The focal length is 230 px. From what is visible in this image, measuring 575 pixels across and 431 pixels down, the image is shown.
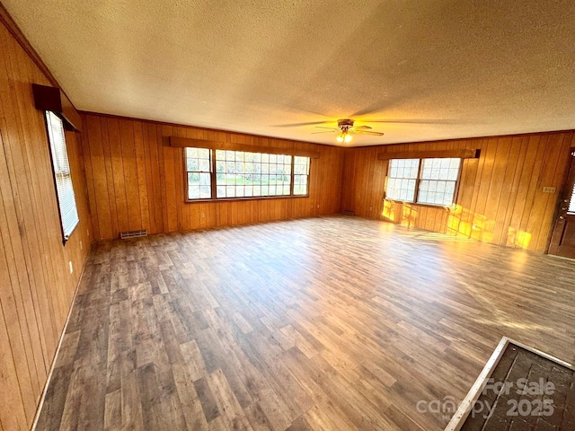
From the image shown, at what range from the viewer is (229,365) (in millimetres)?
1731

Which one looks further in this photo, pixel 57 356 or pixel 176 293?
pixel 176 293

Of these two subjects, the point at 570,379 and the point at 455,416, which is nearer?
the point at 455,416

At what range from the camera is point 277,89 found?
8.43ft

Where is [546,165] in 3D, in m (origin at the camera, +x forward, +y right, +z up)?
(4.39, 4.95, 0.95)

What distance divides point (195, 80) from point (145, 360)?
8.60 feet

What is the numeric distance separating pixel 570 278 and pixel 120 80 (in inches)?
261

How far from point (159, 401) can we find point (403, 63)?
299 centimetres

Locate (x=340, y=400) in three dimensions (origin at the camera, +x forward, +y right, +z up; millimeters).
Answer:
(1486, 346, -1200)

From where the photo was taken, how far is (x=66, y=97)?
2887mm

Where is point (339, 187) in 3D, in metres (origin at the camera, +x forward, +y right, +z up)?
(8.38, 1.88, 1.03)

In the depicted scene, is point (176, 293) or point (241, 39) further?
point (176, 293)

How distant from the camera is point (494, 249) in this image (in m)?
4.77

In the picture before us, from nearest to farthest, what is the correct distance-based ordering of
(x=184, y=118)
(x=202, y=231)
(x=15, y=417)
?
(x=15, y=417)
(x=184, y=118)
(x=202, y=231)

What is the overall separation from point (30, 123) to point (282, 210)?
5632 mm

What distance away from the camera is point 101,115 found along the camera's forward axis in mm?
4188

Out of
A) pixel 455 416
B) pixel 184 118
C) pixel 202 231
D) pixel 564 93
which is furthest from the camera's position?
pixel 202 231

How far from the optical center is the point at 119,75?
2383 millimetres

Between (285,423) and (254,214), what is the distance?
536 centimetres

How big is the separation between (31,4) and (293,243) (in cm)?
412

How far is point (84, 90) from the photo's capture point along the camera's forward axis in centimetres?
288

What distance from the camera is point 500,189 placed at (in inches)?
196

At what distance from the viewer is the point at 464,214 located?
5570mm
